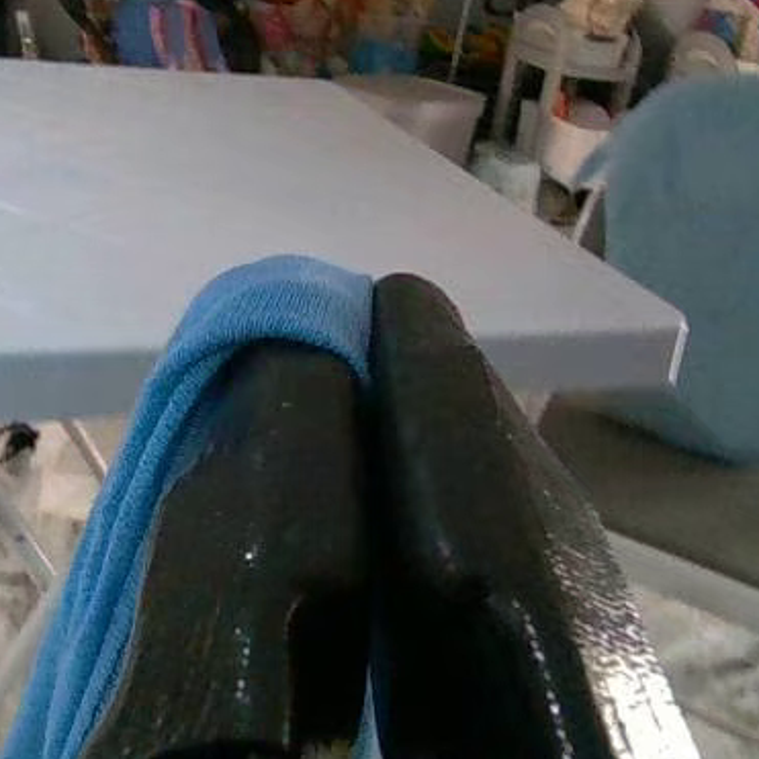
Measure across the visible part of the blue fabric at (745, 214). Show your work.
Physical size: about 44.0 cm
Edges: (745, 76), (745, 463)
Apparent size = 463 - 76 = 387 px
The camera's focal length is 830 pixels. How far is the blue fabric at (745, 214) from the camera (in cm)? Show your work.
Distance from the camera = focal length * physical size / apparent size = 830 * 44.0 / 387 = 94.4 cm
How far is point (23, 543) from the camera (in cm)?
71.0
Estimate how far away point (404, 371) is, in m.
0.075
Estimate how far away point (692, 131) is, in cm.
96.9
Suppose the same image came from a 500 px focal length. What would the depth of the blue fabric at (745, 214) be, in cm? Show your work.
Distance from the camera = focal length * physical size / apparent size = 500 * 44.0 / 387 = 56.8 cm
